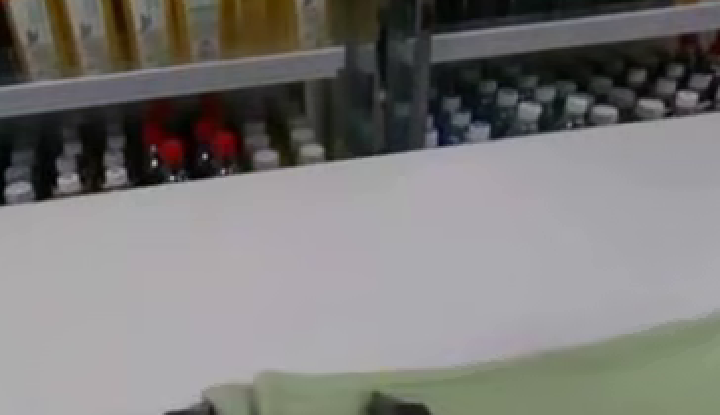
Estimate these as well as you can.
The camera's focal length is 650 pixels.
Q: What's the camera's distance to the point at (x=127, y=319)? Report lengths in cm. Round it. Don't use digits.
A: twenty-eight centimetres
Q: How far away from the viewer does the point at (x=50, y=358) sit? Report lengths in cm. Round it. Don't use digits.
A: twenty-five centimetres
Q: how far is the point at (x=521, y=214) from the point at (x=50, y=358) in real life
Report lengths in cm. Round it. Don't use digits.
A: twenty-five centimetres
Q: Estimate depth: the point at (x=695, y=406). Report lengths in cm. Round it. Don't use digits.
A: twenty-six centimetres
Q: Guess how far the point at (x=479, y=113) is from the lens. Report lengths in cm. Round it. Don't use digits.
A: one hundred fifteen centimetres
Q: I'm wondering how far the point at (x=18, y=147) is from the point at (x=117, y=301). Report lengths in cm. Round it. Don't use digits.
A: eighty-seven centimetres
Q: does the point at (x=117, y=301) sit further than 50 centimetres away from the lens
A: no
